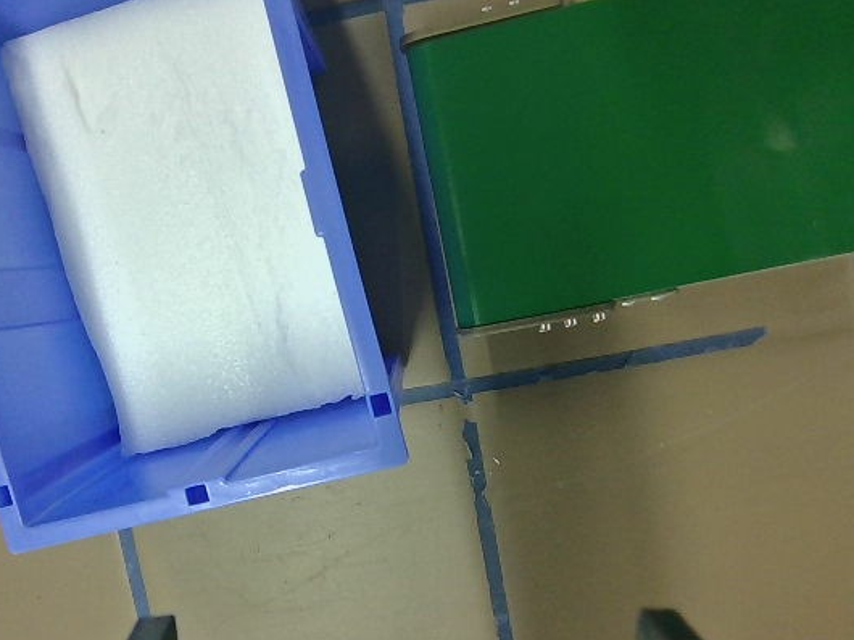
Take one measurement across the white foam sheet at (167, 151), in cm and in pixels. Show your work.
Physical span ≈ 25.2 cm
Edge pixels: (125, 4), (244, 421)
Apparent span = sqrt((244 - 125)^2 + (421 - 4)^2) = 434 px
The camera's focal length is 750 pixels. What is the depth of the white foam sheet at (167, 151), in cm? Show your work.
Distance = focal length * physical span / apparent span = 750 * 25.2 / 434 = 43.5 cm
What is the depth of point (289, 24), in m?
0.319
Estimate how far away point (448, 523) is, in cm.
48.3
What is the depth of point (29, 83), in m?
0.441
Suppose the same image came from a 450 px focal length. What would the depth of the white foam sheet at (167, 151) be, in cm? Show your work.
Distance = focal length * physical span / apparent span = 450 * 25.2 / 434 = 26.1 cm
